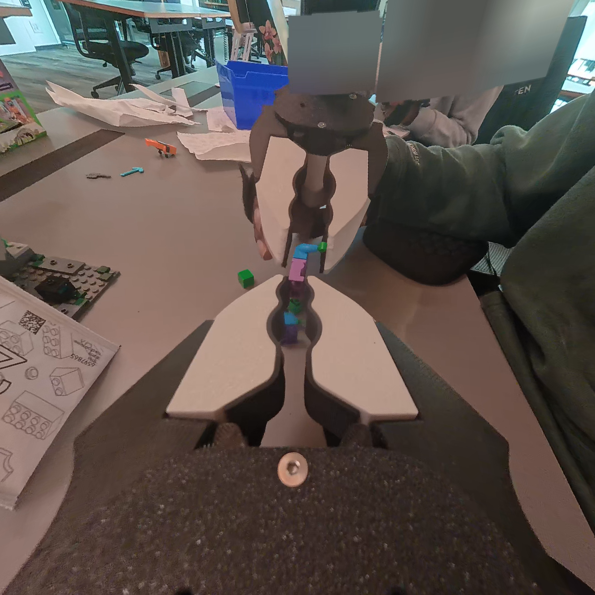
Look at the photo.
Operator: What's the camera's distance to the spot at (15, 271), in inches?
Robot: about 8.9 in
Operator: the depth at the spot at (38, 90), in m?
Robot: about 2.733 m
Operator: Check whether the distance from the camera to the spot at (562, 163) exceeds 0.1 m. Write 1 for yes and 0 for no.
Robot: 1
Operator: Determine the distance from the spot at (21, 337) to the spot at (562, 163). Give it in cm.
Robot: about 42.7 cm
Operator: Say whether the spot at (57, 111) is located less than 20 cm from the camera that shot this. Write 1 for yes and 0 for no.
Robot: 0
